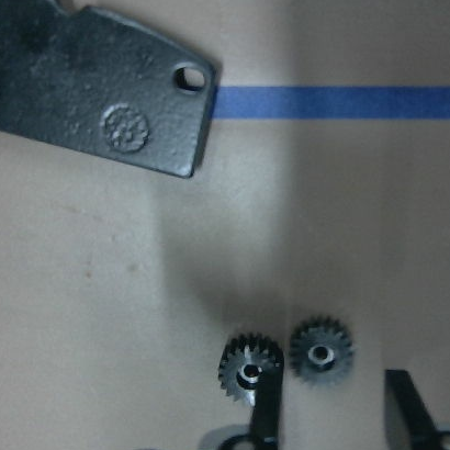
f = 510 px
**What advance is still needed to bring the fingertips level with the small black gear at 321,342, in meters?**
0.014

